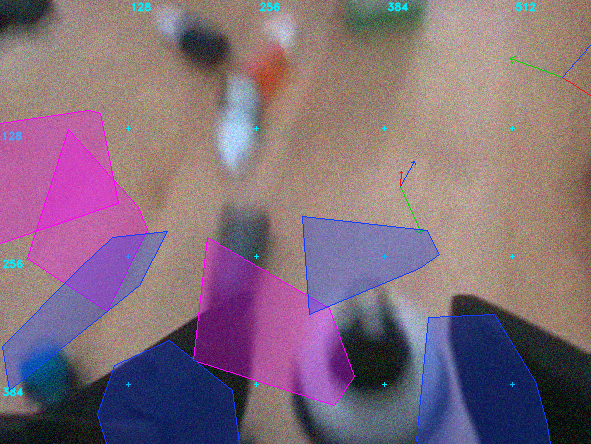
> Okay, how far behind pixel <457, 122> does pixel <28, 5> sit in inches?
From the camera, pixel <28, 5> is more distant than pixel <457, 122> by 3.2 inches.
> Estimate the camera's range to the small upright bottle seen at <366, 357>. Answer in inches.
The distance from the camera to the small upright bottle seen at <366, 357> is 3.4 inches.
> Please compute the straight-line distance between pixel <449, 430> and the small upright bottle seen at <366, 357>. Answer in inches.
A string stretched from pixel <449, 430> to the small upright bottle seen at <366, 357> would measure 4.2 inches.
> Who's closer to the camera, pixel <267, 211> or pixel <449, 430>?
When pixel <267, 211> and pixel <449, 430> are compared by distance to the camera, the closer is pixel <449, 430>.
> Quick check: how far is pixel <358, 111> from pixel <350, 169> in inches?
The distance from pixel <358, 111> to pixel <350, 169> is 1.4 inches.
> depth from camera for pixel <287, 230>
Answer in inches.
Pixel <287, 230> has a depth from the camera of 8.8 inches.
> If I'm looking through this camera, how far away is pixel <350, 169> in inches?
From the lens, pixel <350, 169> is about 9.3 inches away.
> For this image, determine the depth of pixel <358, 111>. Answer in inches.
Pixel <358, 111> is at a depth of 10.0 inches.
